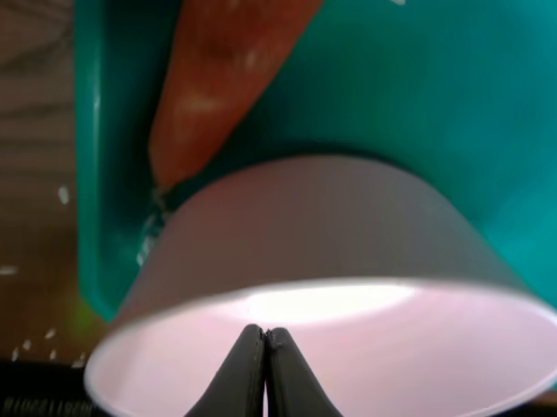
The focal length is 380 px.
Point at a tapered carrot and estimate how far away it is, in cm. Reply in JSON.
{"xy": [236, 38], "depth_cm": 6.3}
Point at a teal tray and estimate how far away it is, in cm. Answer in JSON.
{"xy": [476, 90], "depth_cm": 8.7}
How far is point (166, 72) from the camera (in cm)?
8.2
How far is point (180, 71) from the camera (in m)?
0.071
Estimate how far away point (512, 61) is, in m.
0.082
